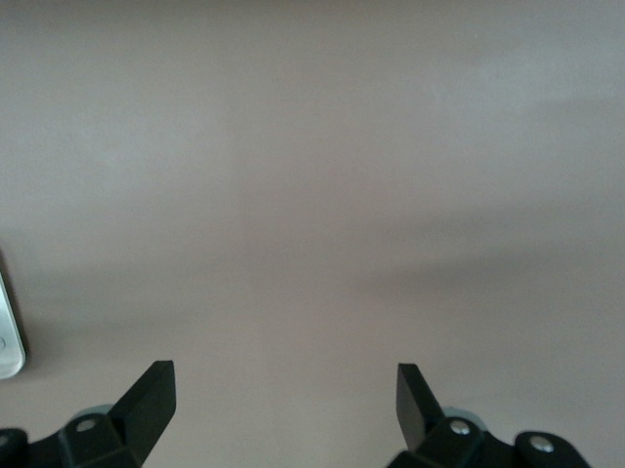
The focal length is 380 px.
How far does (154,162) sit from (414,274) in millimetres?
411

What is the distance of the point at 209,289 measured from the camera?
1.850ft

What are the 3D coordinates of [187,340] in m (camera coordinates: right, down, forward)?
(-0.195, 0.162, 0.578)

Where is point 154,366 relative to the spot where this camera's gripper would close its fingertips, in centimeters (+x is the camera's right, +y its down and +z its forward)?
(-5.0, -1.0, -2.2)

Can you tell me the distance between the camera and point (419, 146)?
1.759 feet

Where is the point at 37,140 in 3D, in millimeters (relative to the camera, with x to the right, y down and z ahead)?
(-383, -131, 516)

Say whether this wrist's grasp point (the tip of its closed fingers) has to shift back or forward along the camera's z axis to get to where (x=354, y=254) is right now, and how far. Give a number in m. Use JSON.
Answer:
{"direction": "forward", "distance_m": 0.398}

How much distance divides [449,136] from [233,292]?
38.6 cm

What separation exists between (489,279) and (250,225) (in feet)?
1.218

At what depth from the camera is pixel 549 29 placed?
51.3cm

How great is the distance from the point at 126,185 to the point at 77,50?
18.6 centimetres

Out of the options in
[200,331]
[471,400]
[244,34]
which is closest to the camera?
[244,34]

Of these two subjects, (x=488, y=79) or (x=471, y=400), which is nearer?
(x=488, y=79)

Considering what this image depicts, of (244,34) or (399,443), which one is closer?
(244,34)

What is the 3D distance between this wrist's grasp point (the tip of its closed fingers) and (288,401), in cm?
48.7

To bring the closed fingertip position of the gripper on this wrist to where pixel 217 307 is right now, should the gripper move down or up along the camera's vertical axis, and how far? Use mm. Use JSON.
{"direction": "down", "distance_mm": 49}

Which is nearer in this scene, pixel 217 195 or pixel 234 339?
pixel 217 195

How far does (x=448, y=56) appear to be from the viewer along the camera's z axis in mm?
515

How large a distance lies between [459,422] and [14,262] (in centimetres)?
65.2

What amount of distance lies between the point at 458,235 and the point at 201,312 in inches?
15.85

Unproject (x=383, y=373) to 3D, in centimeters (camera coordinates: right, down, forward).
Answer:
(10.9, 22.1, 60.0)

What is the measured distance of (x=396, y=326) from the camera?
586 millimetres

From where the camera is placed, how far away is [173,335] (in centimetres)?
57.6

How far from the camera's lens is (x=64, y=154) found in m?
0.521

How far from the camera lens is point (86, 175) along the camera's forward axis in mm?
527

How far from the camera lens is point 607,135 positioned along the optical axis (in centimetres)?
54.2

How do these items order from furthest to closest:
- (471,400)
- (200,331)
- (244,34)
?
(471,400)
(200,331)
(244,34)
